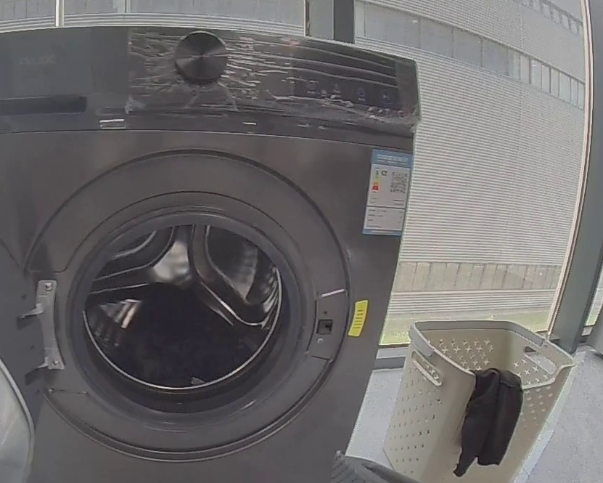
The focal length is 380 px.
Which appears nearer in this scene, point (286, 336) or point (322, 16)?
point (286, 336)

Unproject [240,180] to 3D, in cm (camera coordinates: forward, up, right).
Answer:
(45.9, 7.4, -7.1)

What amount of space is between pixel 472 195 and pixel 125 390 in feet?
4.538

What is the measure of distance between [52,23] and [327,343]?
1.067m

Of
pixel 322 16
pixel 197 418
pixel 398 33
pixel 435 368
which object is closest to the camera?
pixel 197 418

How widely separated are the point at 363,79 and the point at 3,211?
47.8 centimetres

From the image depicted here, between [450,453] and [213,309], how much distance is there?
2.004 ft

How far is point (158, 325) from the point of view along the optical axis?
27.68 inches

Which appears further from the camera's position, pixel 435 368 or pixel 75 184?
pixel 435 368

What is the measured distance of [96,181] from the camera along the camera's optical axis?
0.389 meters

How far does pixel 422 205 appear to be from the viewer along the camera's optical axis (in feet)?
4.520

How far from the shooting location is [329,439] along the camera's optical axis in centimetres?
61.4

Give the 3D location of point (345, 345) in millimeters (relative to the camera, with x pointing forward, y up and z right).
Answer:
(571, -151, 69)

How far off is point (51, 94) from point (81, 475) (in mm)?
570

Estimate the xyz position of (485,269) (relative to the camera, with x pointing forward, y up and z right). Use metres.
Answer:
(1.590, -0.103, 0.760)

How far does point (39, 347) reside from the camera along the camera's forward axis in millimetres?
360

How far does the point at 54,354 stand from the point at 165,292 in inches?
13.35

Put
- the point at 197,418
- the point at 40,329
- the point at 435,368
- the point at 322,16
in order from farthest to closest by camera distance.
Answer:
the point at 322,16 → the point at 435,368 → the point at 197,418 → the point at 40,329

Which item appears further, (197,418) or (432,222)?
(432,222)

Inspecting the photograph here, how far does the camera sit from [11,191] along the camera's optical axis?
346mm

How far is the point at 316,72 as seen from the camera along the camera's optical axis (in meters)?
0.459

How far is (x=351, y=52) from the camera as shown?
478mm

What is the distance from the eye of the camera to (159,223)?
1.404 feet
